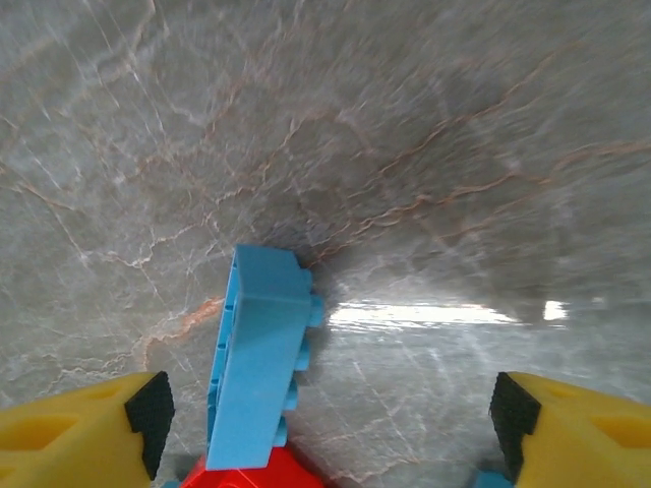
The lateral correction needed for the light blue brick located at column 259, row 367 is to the left.
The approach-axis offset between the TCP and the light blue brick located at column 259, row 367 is 0.016 metres.
